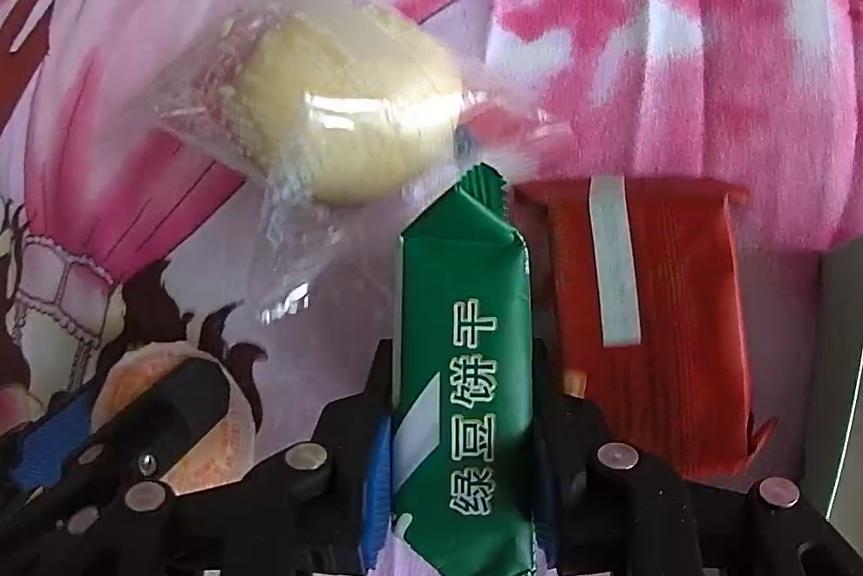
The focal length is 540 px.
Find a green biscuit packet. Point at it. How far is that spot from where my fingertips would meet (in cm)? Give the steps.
Where the fingertips would meet: at (458, 362), depth ≈ 12.9 cm
Green biscuit packet: at (461, 448), depth ≈ 8.9 cm
Forward = object depth - fingertip depth = 8.9 - 12.9 = -4.0 cm
Right of the fingertips ≈ 0.0 cm
Down from the fingertips ≈ 0.5 cm
Straight-line distance = sqrt(forward^2 + right^2 + down^2) = sqrt((-4.0)^2 + 0.0^2 + 0.5^2) = 4.0 cm
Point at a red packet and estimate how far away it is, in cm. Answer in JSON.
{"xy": [650, 325], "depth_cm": 10.1}
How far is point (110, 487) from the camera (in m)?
0.079
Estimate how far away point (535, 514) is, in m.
0.083
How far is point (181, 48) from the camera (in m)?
0.172
